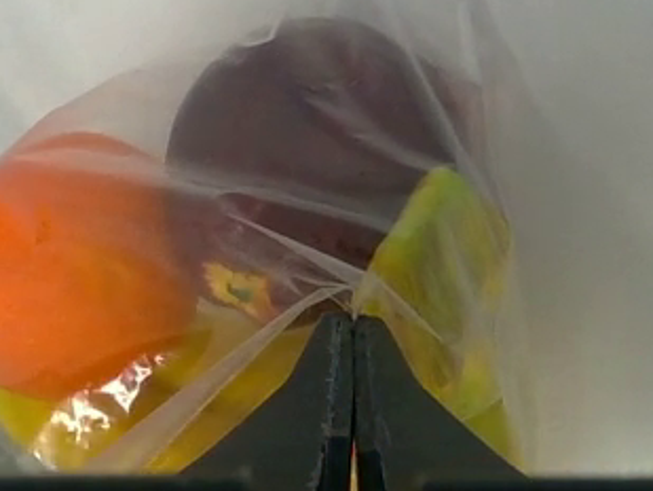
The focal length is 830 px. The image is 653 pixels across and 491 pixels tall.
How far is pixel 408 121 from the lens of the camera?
0.252 metres

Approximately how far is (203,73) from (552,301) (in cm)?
14.3

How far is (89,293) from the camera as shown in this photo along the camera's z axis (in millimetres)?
195

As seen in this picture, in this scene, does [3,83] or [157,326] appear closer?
[157,326]

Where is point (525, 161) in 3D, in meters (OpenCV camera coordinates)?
(0.060, -0.025, 0.248)

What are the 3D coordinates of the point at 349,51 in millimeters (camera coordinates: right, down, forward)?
(8, -63, 267)

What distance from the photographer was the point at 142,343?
0.186 metres

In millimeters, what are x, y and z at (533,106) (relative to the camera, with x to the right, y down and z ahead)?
(62, -41, 244)

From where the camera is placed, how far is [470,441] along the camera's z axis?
0.089 m

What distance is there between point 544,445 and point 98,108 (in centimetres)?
20.8

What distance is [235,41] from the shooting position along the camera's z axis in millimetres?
297

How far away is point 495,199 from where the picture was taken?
25.4 centimetres

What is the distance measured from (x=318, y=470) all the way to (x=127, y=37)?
0.278 metres

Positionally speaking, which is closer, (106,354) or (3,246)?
(106,354)

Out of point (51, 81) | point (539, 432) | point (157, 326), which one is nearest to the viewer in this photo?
point (157, 326)

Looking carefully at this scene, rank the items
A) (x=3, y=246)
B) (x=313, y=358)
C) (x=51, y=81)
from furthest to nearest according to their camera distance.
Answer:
(x=51, y=81)
(x=3, y=246)
(x=313, y=358)

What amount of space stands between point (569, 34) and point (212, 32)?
133 mm

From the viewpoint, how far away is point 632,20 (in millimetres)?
223

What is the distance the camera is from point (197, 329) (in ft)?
0.610

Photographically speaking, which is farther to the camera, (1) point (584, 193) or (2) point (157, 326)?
(1) point (584, 193)

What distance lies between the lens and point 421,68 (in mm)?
258

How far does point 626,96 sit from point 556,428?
105 millimetres
